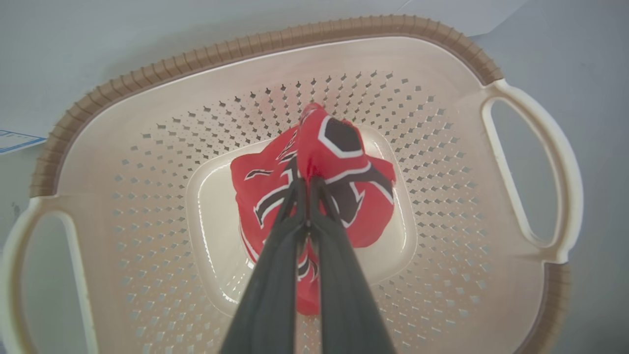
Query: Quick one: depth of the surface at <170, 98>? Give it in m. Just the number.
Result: 0.17
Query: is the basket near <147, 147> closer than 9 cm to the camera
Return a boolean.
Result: False
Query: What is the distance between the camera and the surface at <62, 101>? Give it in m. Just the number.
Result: 0.21
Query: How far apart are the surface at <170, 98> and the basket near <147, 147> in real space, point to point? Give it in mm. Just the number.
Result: 51
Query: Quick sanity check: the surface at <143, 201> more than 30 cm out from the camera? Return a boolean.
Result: False
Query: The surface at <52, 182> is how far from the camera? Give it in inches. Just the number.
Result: 5
